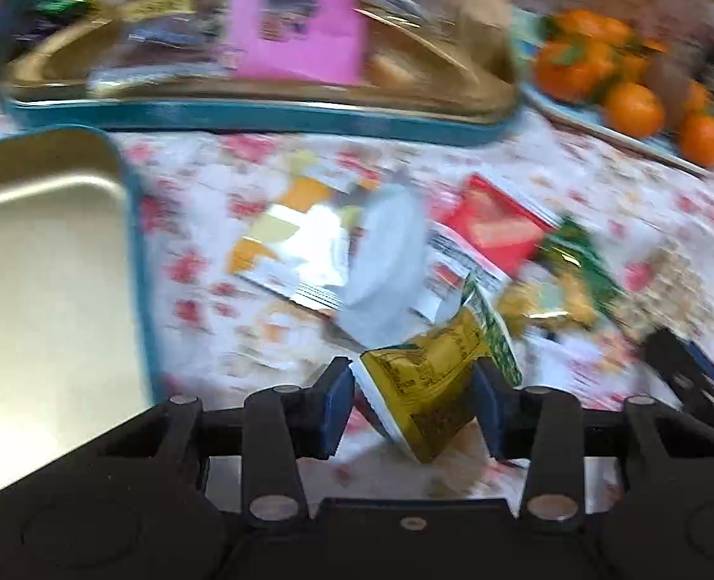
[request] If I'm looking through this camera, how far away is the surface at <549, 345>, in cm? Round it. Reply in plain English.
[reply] From where the picture was taken, the surface at <549, 345> is about 20 cm away.
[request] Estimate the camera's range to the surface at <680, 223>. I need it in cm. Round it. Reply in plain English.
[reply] From the viewpoint of this photo, the surface at <680, 223> is 24 cm away.
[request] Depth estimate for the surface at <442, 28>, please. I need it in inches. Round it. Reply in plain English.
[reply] The distance from the camera to the surface at <442, 28> is 9 in.
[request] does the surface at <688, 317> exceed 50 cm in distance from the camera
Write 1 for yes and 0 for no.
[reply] 0
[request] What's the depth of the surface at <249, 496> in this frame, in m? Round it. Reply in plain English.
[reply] From the lens, the surface at <249, 496> is about 0.07 m away.
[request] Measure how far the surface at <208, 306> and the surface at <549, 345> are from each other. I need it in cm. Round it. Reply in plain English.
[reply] A straight line from the surface at <208, 306> to the surface at <549, 345> would be 15 cm long.
